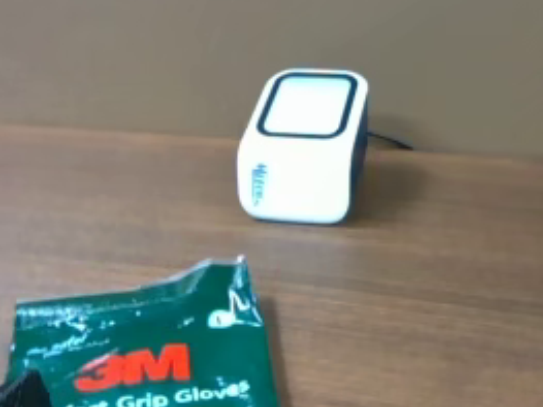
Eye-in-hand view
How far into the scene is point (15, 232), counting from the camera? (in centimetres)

56.0 centimetres.

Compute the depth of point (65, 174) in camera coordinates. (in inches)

25.5 inches.

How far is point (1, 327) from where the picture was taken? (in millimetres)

450 millimetres.

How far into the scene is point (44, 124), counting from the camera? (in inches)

30.4 inches.

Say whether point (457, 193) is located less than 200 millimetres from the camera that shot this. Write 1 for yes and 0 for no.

0

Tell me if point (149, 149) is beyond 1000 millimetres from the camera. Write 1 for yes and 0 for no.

0

